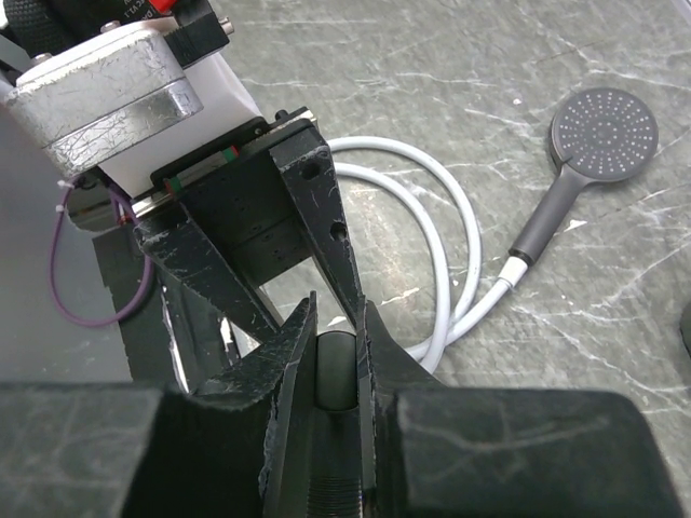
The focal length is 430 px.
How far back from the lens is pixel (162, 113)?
11.1 cm.

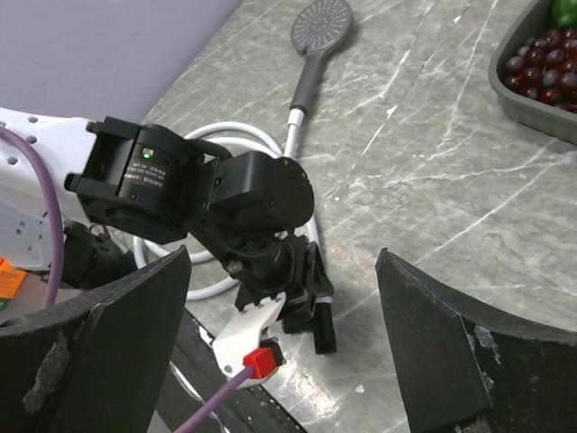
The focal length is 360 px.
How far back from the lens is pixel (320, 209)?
51.1 cm.

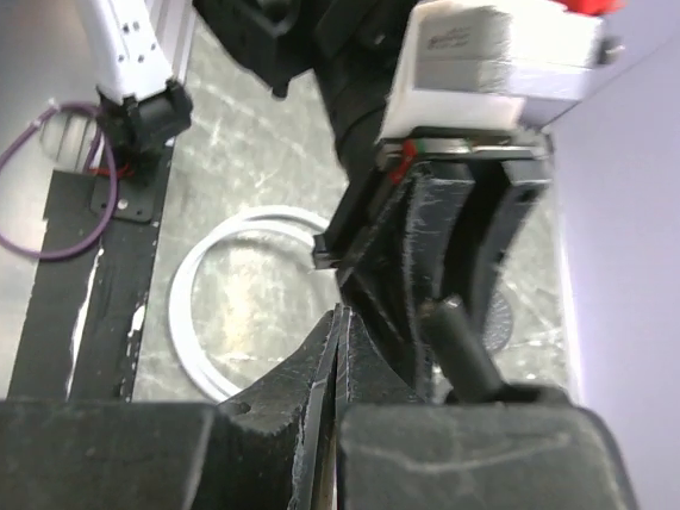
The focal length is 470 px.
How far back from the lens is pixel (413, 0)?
19.6 cm.

